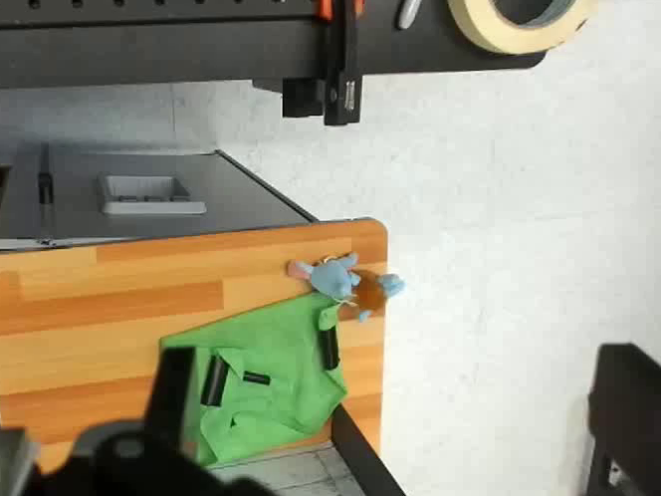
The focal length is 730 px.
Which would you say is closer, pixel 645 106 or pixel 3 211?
pixel 3 211

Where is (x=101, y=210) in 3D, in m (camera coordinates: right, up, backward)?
(-0.249, 0.040, -0.779)

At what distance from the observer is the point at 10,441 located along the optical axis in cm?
10.7

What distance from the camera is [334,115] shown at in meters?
0.700

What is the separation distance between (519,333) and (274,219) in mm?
924

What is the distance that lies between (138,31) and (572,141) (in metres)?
1.052

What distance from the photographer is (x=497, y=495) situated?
168.0 cm

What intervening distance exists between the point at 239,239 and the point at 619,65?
3.399 ft

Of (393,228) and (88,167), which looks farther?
(393,228)

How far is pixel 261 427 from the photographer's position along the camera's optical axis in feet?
2.477

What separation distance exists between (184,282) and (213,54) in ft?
0.691

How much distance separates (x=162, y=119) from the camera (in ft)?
3.911

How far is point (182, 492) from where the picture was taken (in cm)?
9.5

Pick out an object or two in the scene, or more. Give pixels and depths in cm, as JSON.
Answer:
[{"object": "counter", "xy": [91, 284], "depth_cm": 66.5}, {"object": "blue-and-brown toy", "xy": [331, 279], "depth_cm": 71.8}]

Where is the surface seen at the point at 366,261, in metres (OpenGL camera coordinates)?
(0.036, -0.014, -0.746)

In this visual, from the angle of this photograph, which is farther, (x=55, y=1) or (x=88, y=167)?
(x=88, y=167)

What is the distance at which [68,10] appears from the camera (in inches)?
23.12

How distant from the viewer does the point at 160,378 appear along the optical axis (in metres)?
0.135
